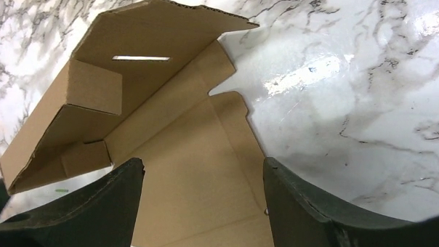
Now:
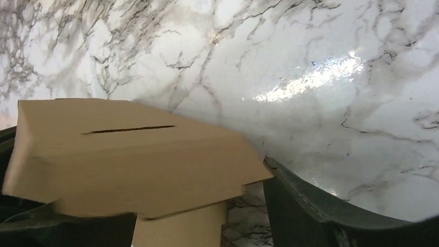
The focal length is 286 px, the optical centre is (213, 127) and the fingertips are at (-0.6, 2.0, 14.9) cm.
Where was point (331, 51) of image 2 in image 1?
[329, 57]
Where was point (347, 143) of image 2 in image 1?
[346, 153]
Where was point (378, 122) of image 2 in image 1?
[378, 132]
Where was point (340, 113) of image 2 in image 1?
[338, 122]
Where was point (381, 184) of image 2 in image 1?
[380, 196]
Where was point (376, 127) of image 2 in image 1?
[376, 137]
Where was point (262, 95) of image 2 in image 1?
[255, 102]
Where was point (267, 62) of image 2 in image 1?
[261, 67]
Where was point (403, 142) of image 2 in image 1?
[403, 153]
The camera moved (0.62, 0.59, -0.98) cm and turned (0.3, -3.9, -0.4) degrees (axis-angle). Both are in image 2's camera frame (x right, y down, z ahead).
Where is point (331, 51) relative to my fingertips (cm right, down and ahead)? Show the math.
Match in image 1: (329, 57)
Lens distortion: small
With the camera's turn undone = (329, 57) rotated by (-0.3, 3.9, 0.4) degrees = (353, 57)
Parallax in x = 353 - 331 = 22 px
Pixels from centre = 353 - 213 = 140 px
Depth = (focal length × move right - pixels from centre × move ahead) / parallax = (286 × 0.62 - 140 × (-0.98)) / 22 = (177.32 - (-137.2)) / 22 = 314.52 / 22 = 14.3 cm
Right of the camera = (x - centre x) × depth / focal length = (331 - 213) × 14.3 / 286 = 5.9 cm
Down from the camera = (y - centre y) × depth / focal length = (51 - 127) × 14.3 / 286 = -3.8 cm
Offset = (right, down, depth) - fingertips = (5.9, -3.8, 14.3) - (-0.6, 2.0, 14.9) = (6.5, -5.8, -0.6) cm
Is that point where the fingertips would close? no
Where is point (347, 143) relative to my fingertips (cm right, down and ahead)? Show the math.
Match in image 1: (346, 153)
Lens distortion: small
With the camera's turn undone = (346, 153) rotated by (-0.3, 3.9, 0.4) degrees = (370, 156)
Parallax in x = 370 - 347 = 23 px
Pixels from centre = 370 - 213 = 157 px
Depth = (focal length × move right - pixels from centre × move ahead) / parallax = (286 × 0.62 - 157 × (-0.98)) / 23 = (177.32 - (-153.86)) / 23 = 331.18 / 23 = 14.4 cm
Right of the camera = (x - centre x) × depth / focal length = (347 - 213) × 14.4 / 286 = 6.7 cm
Down from the camera = (y - centre y) × depth / focal length = (143 - 127) × 14.4 / 286 = 0.8 cm
Offset = (right, down, depth) - fingertips = (6.7, 0.8, 14.4) - (-0.6, 2.0, 14.9) = (7.3, -1.2, -0.5) cm
Is that point where the fingertips would close? no
